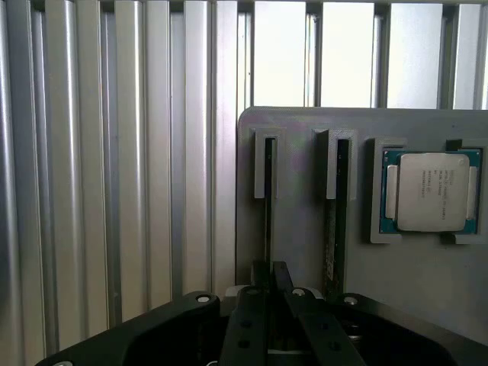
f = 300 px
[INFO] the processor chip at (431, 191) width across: 0.038 m
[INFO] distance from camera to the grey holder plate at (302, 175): 0.171 m
